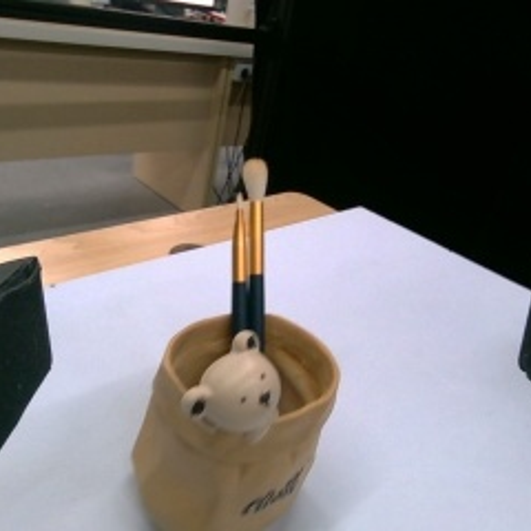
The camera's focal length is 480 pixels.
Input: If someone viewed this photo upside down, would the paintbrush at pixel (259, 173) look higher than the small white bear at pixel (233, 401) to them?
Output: no
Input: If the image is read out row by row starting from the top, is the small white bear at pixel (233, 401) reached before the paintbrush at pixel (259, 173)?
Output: no
